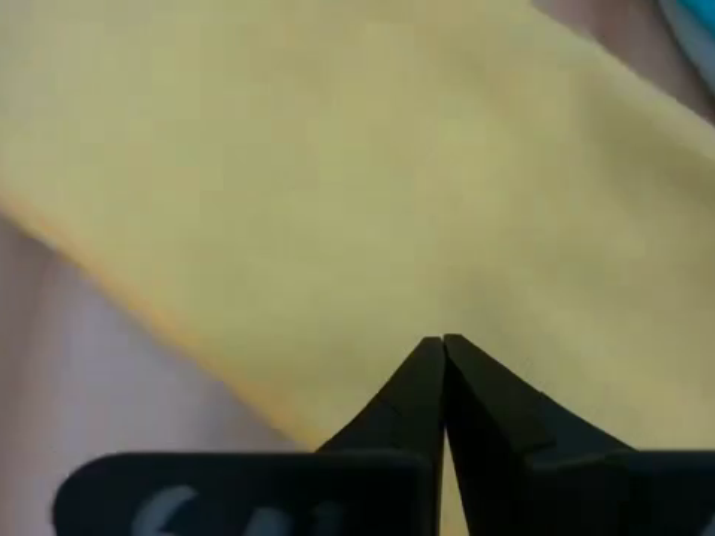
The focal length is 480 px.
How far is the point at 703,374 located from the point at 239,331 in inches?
5.27

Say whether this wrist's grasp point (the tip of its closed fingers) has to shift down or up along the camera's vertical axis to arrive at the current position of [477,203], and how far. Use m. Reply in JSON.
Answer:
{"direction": "up", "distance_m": 0.040}

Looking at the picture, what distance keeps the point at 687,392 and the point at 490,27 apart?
126 mm

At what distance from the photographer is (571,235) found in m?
0.141

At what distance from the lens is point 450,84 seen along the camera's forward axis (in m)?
0.151

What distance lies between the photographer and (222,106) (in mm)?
150

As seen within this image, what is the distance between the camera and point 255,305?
139 millimetres

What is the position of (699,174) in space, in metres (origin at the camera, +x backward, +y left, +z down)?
(-0.136, -0.102, -0.028)

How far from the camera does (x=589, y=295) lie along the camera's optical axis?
13.7cm

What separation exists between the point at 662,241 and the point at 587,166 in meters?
0.032

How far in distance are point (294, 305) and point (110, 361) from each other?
57 mm

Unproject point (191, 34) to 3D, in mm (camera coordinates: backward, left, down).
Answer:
(-156, 52, -73)

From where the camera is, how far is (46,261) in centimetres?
15.3

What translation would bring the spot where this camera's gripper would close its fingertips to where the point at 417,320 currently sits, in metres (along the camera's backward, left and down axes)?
(-0.030, 0.001, -0.005)

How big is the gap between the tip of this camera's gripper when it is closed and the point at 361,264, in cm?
4.2

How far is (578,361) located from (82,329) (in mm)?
146

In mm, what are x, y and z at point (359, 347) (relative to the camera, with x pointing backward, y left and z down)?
(-137, -1, 23)

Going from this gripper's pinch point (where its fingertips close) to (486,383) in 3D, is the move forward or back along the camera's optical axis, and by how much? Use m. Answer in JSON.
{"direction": "back", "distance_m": 0.031}

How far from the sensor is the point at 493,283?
13.9cm

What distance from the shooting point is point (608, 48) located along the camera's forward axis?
0.151 metres

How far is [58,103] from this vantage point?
0.152 m
